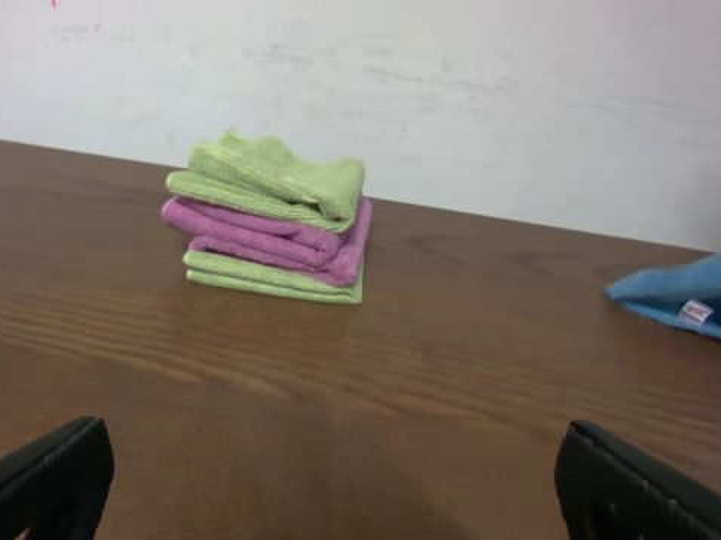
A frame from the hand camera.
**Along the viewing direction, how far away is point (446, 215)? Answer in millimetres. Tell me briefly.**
Point (446, 215) sits about 619 mm away.

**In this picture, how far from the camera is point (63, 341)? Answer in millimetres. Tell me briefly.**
333 mm.

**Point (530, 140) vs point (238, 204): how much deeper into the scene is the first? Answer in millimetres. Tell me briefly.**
Roughly 234 mm.

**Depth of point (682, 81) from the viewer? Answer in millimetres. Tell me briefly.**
It's about 575 mm away.

